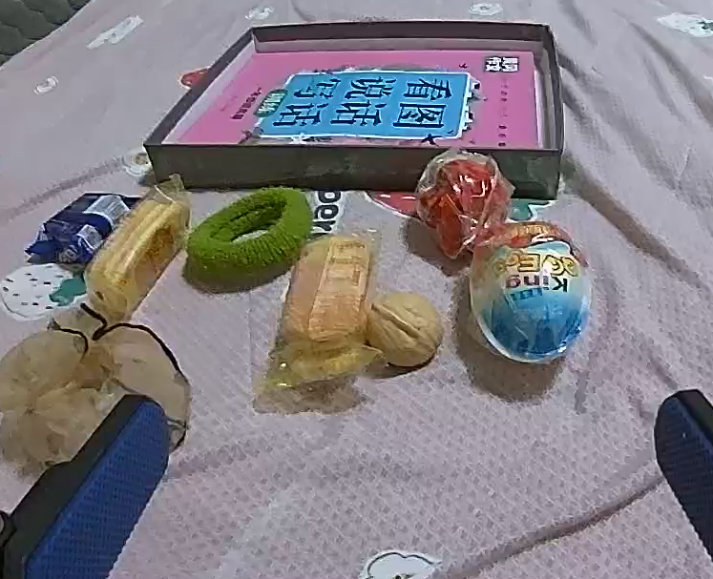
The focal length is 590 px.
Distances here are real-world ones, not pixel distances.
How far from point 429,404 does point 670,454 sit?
0.16 m

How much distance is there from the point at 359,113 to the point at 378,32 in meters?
0.14

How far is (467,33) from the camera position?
521mm

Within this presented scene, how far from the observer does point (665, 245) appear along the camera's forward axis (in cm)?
29.5

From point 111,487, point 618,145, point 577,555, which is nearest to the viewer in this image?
point 111,487

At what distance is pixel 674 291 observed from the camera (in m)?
0.28

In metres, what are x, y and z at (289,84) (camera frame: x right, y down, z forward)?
(-0.065, -0.189, 0.522)

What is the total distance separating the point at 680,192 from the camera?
338 millimetres

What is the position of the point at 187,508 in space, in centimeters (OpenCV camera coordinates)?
(-7.1, 9.2, 22.6)

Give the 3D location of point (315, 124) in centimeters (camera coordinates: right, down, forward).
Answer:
(-3.4, -13.2, 46.1)

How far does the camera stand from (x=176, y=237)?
35.4cm

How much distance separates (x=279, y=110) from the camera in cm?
48.8

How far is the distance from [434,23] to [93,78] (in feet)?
1.26

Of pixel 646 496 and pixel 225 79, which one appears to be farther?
pixel 225 79

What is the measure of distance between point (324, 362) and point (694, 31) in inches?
22.04

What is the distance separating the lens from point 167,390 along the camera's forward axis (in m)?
0.25

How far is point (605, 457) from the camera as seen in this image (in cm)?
22.2

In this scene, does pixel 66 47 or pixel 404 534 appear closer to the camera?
pixel 404 534

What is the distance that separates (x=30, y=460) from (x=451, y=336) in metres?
0.22

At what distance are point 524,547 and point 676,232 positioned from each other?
0.698 feet

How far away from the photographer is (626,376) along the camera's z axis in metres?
0.25

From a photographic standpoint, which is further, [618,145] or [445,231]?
[618,145]

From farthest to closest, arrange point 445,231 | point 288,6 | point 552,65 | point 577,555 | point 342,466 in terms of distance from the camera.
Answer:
point 288,6 > point 552,65 > point 445,231 > point 342,466 > point 577,555
